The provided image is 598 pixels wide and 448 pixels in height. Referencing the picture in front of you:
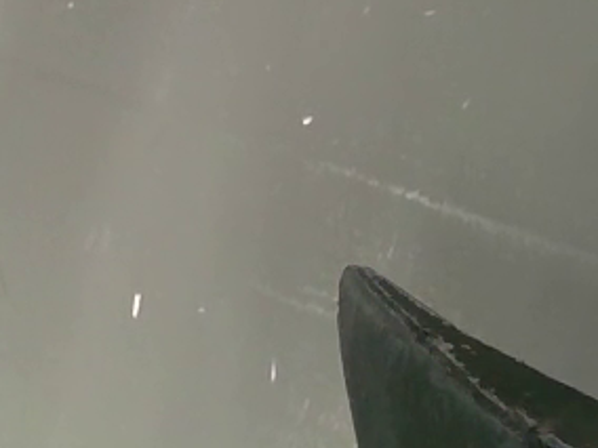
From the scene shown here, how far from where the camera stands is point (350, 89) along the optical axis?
9.05 inches

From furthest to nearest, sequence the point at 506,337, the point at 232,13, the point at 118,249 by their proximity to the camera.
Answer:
1. the point at 118,249
2. the point at 232,13
3. the point at 506,337

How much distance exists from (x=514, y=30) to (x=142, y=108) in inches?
5.25

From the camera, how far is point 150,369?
0.273 meters

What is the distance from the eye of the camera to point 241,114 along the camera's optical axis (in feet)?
0.834

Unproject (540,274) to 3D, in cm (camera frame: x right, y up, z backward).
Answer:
(5.3, -1.1, -19.6)

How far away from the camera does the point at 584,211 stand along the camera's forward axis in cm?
19.0

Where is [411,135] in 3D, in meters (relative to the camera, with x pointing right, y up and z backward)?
(0.028, 0.023, -0.218)

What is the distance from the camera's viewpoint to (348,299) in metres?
0.146

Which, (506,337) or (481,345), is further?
(506,337)

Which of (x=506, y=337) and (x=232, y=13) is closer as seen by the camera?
(x=506, y=337)

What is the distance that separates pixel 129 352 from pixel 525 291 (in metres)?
0.139

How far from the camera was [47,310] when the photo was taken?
31.1 cm

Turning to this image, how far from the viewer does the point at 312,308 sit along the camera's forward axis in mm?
234

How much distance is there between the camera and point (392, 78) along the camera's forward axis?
222 mm

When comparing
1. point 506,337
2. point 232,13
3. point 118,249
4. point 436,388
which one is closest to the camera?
point 436,388

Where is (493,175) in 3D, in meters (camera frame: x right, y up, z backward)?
(0.045, 0.012, -0.204)

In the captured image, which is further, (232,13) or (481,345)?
(232,13)

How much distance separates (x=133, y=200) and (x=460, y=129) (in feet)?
0.401

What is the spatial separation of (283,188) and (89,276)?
0.094 meters

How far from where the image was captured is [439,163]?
21.3 cm

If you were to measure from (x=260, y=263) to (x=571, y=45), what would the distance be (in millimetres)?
104

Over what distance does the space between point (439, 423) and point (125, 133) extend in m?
0.212
